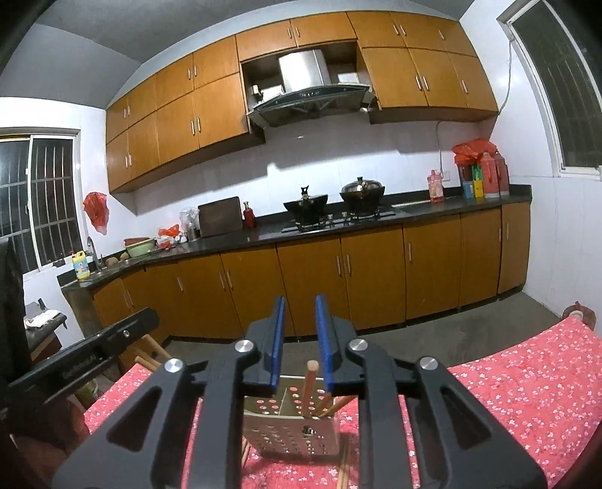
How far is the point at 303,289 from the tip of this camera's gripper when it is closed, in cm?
132.4

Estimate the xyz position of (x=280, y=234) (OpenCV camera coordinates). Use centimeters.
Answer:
(-12.4, -6.5, 143.2)

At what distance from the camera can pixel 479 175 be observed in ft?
4.66

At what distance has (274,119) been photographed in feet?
5.20

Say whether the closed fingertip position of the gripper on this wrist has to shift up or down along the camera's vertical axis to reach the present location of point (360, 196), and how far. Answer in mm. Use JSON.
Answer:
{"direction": "up", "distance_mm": 359}

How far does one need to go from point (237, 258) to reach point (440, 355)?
4.552 ft

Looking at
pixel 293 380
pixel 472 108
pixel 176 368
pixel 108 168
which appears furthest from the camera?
pixel 108 168

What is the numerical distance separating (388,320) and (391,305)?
117 millimetres

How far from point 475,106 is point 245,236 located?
6.866 feet

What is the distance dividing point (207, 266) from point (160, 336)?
852 millimetres

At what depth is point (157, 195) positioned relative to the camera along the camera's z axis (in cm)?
205.4

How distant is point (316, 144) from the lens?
5.804ft

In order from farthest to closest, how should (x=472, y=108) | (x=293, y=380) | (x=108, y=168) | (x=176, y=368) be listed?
(x=108, y=168) → (x=472, y=108) → (x=293, y=380) → (x=176, y=368)

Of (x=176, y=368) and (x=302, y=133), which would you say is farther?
(x=302, y=133)

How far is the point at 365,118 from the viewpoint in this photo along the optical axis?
65.58 inches

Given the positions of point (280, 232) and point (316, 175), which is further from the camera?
point (316, 175)

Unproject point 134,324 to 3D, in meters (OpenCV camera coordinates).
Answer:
(-0.126, 0.060, 0.135)

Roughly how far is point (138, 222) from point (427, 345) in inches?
115.34

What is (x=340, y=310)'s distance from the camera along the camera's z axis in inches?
56.83

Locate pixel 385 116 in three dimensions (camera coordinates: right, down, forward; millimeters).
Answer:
(652, -984, 1475)

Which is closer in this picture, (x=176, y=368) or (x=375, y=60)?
(x=176, y=368)

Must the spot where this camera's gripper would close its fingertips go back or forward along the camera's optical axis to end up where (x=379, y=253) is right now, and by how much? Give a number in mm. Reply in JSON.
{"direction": "forward", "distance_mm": 1194}

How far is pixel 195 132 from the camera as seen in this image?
1486 millimetres

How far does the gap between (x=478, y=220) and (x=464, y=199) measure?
31.2cm

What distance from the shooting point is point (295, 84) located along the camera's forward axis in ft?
4.54

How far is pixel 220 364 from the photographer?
6.7cm

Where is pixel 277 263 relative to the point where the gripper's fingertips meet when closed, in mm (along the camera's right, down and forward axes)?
(-139, 76, 1281)
